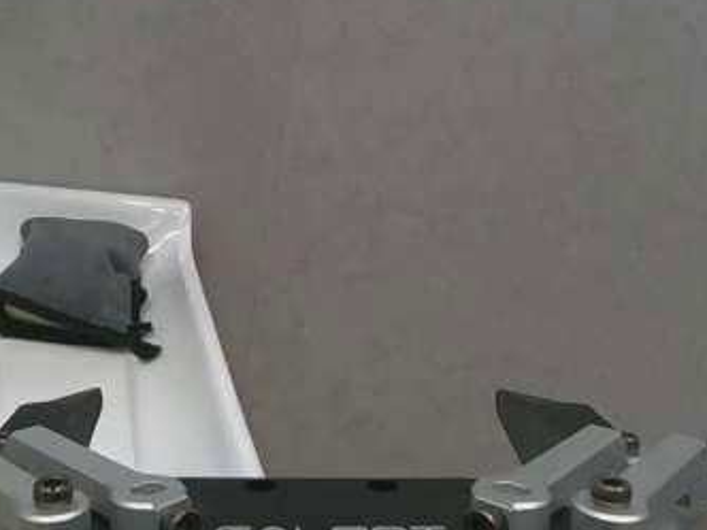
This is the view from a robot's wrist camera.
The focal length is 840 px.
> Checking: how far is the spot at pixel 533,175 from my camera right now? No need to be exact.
33 in
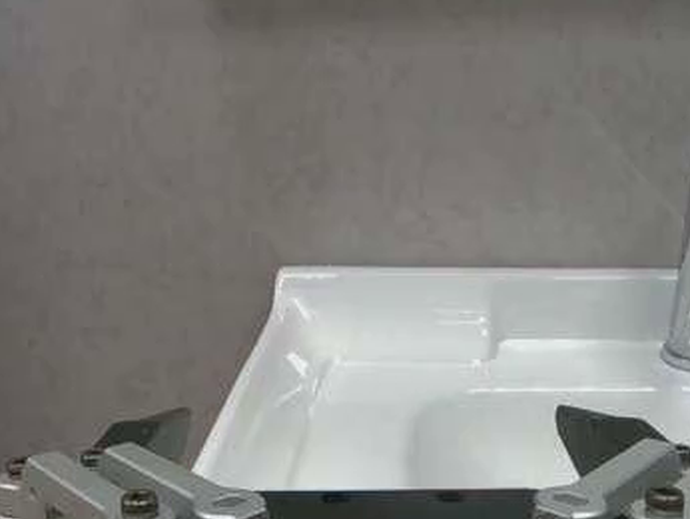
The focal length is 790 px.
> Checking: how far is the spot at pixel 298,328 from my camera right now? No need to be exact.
30 in
